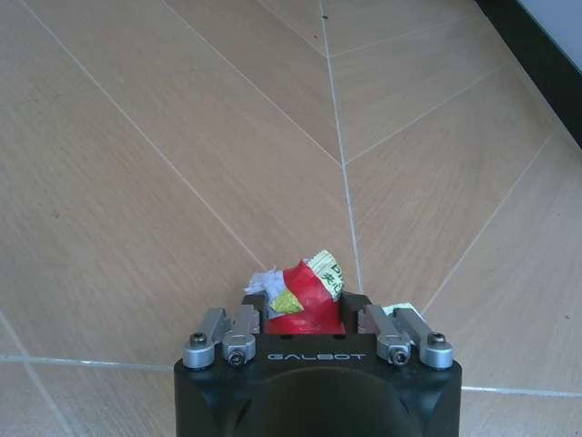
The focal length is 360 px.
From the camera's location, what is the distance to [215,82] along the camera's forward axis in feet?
1.198

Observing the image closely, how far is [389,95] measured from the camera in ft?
1.508

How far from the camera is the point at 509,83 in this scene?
2.011 ft

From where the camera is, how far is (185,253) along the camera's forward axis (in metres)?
0.248

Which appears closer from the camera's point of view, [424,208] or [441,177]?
[424,208]

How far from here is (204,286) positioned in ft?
0.783

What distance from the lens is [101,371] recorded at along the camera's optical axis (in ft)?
0.636

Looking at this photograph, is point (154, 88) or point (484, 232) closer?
point (154, 88)

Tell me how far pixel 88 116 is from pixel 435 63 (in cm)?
51.3

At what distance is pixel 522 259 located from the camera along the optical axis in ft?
1.168

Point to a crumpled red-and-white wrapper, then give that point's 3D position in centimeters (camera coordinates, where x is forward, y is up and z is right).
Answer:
(305, 295), at (19.0, -3.9, 1.0)

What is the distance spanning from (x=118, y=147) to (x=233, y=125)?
104 mm

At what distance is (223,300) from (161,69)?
24.8cm

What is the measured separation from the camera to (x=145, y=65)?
1.142 feet

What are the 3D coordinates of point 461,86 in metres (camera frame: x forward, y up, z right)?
(0.544, 0.211, 0.269)

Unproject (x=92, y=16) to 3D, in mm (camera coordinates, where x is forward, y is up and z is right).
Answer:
(363, 213, -200)

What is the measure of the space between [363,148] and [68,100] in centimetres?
27.7
